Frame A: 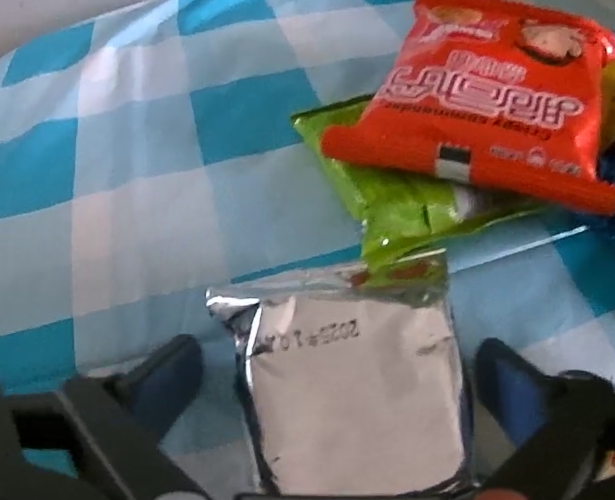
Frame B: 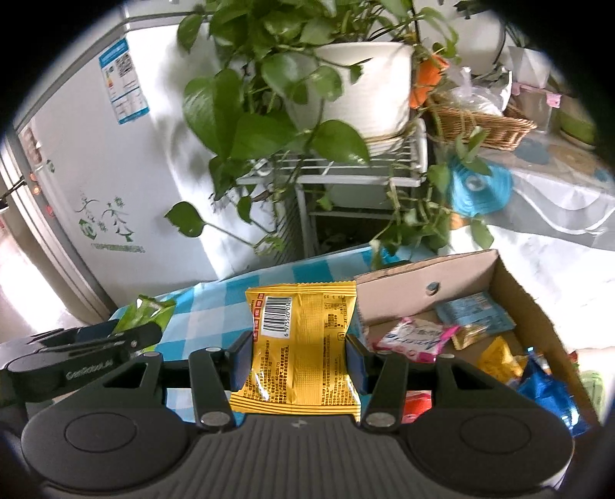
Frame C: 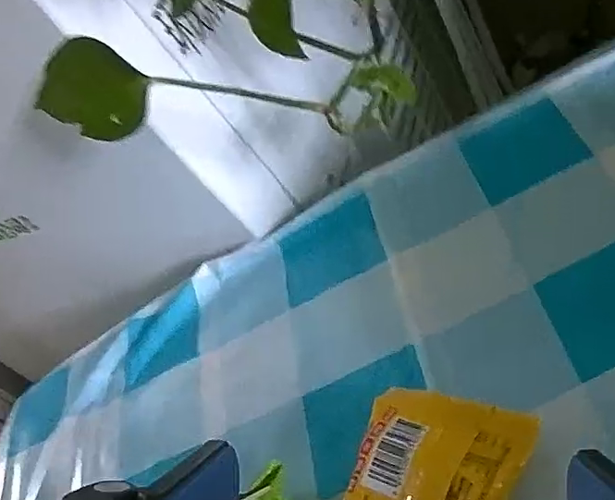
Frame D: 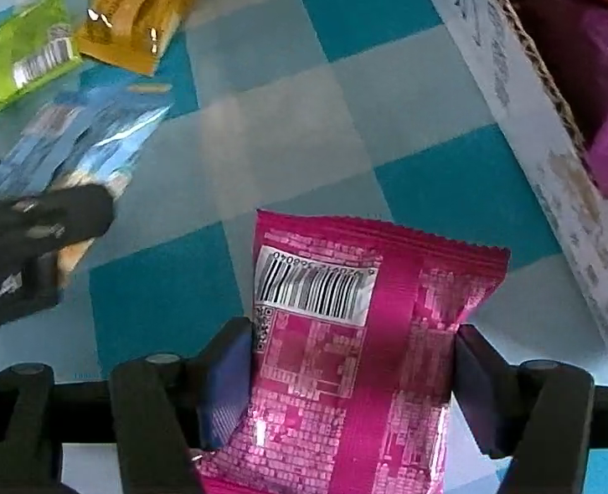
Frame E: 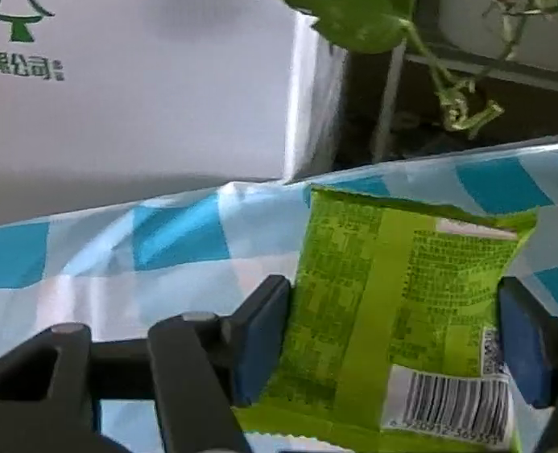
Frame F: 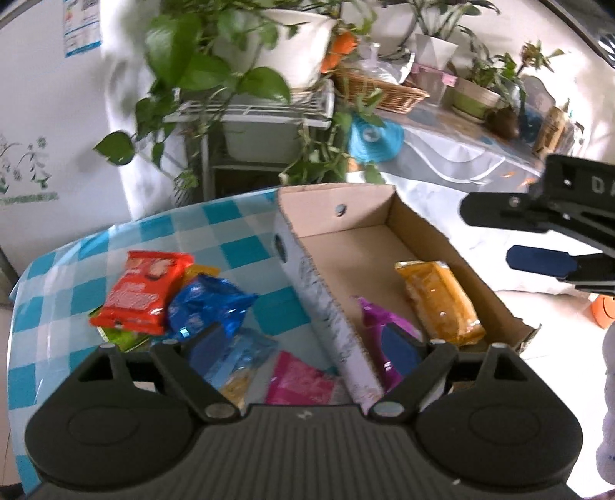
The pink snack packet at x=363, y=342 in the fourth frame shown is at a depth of 13.1 centimetres.
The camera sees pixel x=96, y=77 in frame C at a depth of 24.8 centimetres.
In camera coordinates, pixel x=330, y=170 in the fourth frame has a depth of 21.9 centimetres.
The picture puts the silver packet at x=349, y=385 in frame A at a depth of 12.4 centimetres.
